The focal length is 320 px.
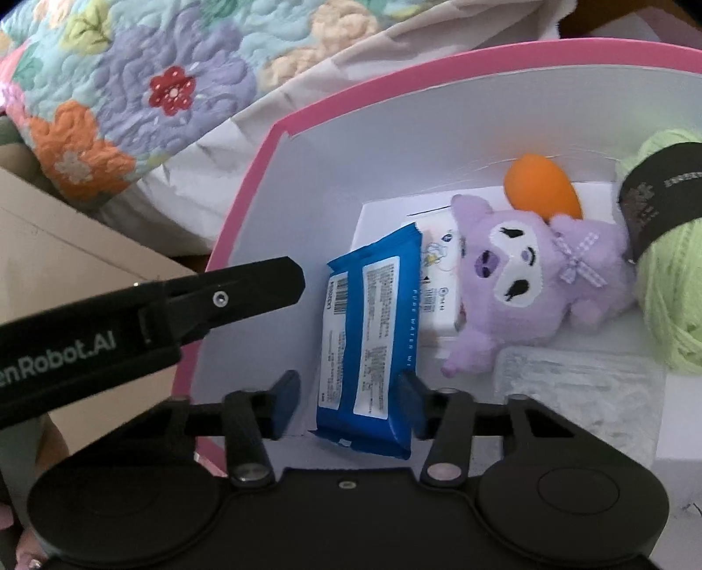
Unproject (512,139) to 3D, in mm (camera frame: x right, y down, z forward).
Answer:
(94, -93, 151)

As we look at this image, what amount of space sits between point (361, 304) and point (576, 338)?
0.407ft

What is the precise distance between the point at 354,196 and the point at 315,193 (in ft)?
0.144

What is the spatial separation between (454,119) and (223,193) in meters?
0.224

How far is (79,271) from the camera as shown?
0.239m

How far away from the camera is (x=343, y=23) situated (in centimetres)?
16.2

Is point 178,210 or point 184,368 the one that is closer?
point 184,368

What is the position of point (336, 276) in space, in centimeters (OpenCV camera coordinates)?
(-0.7, -1.9, 22.6)

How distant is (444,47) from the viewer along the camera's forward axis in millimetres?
167

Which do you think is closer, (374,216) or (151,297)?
(151,297)

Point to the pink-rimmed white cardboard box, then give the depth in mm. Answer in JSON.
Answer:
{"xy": [246, 193], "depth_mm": 181}

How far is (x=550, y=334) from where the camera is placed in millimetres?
134

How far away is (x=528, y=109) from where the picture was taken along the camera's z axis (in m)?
0.126

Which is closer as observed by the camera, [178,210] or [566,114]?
[566,114]

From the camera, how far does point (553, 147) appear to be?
143 mm

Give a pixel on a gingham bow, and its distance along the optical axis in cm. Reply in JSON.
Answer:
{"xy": [575, 261], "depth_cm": 12.7}

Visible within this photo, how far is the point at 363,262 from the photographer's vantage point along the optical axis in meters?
0.204

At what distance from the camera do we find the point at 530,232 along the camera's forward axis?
142mm

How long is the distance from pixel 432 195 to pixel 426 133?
0.063 meters
